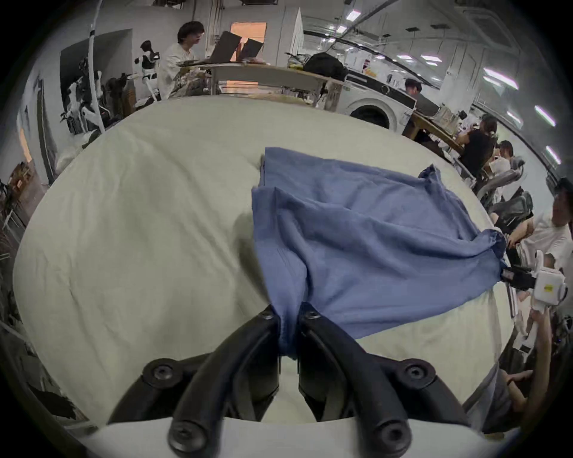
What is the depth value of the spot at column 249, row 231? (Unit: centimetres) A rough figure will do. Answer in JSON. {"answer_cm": 20}
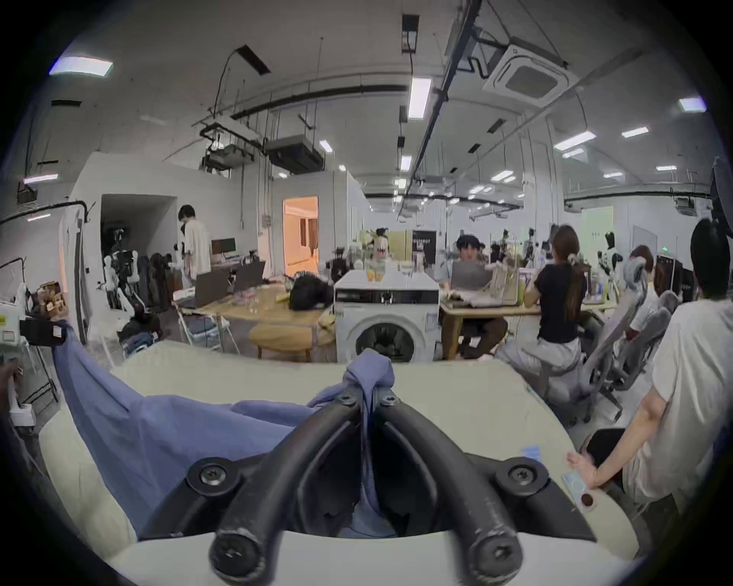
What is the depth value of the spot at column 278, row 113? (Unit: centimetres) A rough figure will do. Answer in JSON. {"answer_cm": 436}
